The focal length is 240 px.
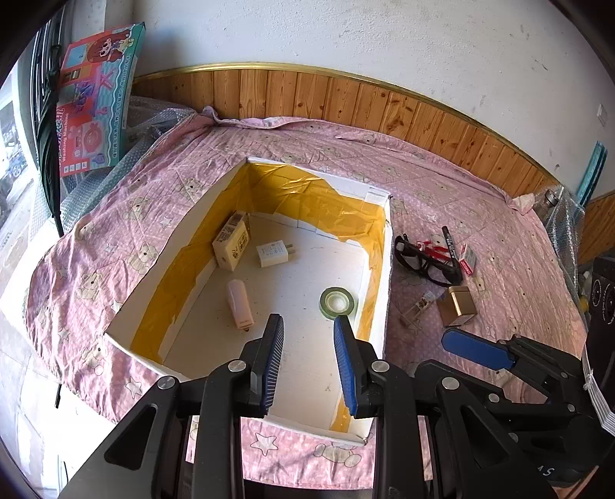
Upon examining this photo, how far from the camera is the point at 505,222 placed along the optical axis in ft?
1.869

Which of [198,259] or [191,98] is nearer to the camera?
[198,259]

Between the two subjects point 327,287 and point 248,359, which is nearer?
point 248,359

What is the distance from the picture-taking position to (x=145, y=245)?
343mm

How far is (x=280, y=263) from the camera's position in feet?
1.174

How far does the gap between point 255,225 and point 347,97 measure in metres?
0.503

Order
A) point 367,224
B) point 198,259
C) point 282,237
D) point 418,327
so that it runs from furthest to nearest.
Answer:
point 282,237, point 367,224, point 418,327, point 198,259

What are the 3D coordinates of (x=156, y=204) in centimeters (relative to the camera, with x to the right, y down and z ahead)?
(-30.3, -11.2, 39.6)

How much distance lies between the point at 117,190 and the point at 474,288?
818 mm

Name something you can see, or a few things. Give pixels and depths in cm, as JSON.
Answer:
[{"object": "pink bedsheet", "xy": [481, 215], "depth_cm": 55.6}, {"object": "yellow carton", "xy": [231, 242], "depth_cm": 31.0}, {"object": "white charger", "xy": [274, 252], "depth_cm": 34.3}, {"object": "pale pink stapler", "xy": [240, 303], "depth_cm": 27.1}, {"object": "white box", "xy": [387, 269], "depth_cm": 22.1}]

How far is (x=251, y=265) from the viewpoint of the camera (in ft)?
1.146

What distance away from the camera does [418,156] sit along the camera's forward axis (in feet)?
2.176

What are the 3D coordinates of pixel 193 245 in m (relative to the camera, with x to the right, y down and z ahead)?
(-0.140, -0.019, 0.266)

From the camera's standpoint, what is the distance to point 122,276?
11.79 inches

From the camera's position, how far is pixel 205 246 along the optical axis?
0.293m

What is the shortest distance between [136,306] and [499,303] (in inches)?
23.20

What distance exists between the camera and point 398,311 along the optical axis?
331 millimetres

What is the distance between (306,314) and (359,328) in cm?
7.3
